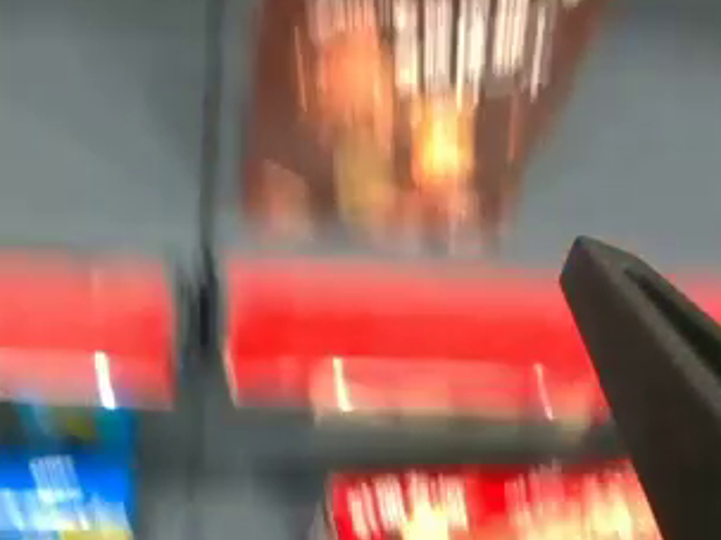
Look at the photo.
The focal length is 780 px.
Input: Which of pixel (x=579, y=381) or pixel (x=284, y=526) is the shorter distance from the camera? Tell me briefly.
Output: Pixel (x=579, y=381), I think.
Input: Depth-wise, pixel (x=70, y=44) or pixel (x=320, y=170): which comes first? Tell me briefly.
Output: That would be pixel (x=320, y=170).
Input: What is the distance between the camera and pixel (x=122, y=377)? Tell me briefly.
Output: Somewhere near 267 millimeters.
